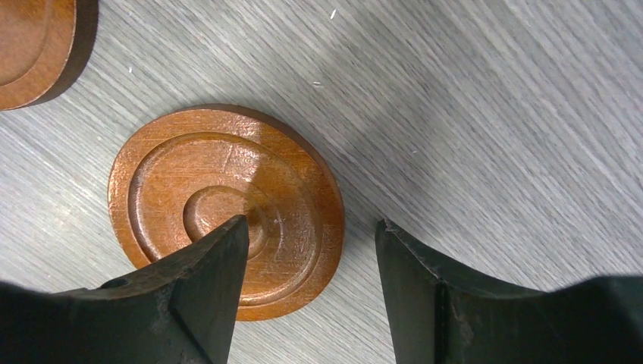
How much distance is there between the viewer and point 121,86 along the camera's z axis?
0.137 metres

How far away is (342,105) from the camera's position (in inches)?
5.13

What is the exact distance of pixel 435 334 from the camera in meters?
0.077

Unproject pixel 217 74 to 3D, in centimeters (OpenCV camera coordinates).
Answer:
(-4.0, -4.5, 13.1)

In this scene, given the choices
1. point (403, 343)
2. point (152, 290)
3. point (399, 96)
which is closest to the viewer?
point (152, 290)

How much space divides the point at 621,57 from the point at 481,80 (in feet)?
0.150

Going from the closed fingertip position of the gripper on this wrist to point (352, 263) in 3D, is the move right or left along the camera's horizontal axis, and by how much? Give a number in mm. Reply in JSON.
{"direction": "right", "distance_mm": 20}

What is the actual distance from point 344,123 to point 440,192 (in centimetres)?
5.1

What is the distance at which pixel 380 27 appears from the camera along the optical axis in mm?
118

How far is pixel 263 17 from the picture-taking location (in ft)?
0.396

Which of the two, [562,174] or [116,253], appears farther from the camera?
[116,253]

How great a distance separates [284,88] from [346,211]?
6.0 centimetres

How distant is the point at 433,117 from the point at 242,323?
14.9 cm

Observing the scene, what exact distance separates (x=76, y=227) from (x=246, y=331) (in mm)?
108

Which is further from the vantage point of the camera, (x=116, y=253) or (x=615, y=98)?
(x=116, y=253)

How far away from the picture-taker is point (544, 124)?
12.5 cm

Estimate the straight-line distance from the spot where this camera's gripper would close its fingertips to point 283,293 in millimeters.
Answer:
39

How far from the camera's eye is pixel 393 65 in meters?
0.122

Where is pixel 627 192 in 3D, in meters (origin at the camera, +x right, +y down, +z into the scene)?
(0.126, 0.003, 0.132)

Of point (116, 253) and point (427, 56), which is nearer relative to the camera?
point (427, 56)

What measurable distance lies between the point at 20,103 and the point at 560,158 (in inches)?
8.64

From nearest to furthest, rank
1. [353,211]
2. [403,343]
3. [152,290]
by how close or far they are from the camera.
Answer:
[152,290], [403,343], [353,211]

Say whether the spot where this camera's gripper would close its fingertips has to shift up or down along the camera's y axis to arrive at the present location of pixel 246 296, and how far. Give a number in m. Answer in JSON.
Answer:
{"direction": "down", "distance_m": 0.037}

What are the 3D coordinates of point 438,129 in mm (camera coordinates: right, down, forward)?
(48, -23, 130)

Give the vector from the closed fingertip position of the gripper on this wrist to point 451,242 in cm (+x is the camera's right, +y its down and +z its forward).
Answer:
(6.5, 0.8, 0.1)

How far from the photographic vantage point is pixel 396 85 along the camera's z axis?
0.125m

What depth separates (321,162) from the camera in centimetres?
13.7
